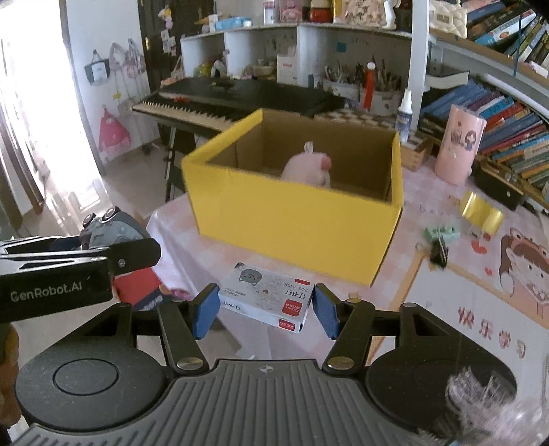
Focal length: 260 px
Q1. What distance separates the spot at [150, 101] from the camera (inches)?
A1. 38.8 in

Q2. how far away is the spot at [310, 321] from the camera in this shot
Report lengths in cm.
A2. 24.9 cm

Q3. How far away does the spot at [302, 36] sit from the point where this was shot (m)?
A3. 0.664 m

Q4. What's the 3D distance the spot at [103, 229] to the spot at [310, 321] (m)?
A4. 0.207 m

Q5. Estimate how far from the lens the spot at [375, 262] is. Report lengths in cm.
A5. 24.6 cm

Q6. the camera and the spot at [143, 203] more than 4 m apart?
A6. no

